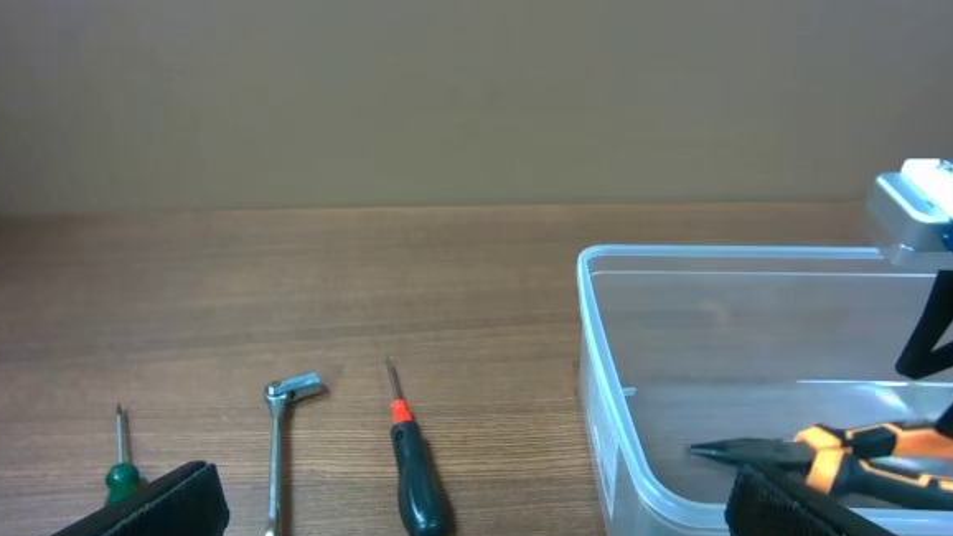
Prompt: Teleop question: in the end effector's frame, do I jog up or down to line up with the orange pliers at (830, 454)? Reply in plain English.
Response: It's down in the gripper's frame.

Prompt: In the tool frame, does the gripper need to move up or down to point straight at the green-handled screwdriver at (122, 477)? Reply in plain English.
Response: Shift down.

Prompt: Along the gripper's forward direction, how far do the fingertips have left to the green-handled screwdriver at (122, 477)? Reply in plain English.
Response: Approx. 6 in.

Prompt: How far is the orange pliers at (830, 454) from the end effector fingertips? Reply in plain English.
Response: approx 11 in

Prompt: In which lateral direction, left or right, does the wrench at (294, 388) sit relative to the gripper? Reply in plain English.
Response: I'm going with left.

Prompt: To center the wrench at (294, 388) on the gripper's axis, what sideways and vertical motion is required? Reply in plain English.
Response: The gripper should go 5 in left and 5 in down.

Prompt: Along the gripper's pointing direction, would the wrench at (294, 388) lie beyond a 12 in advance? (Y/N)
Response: N

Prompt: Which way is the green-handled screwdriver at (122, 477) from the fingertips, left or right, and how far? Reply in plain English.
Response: Approximately 8 in left.

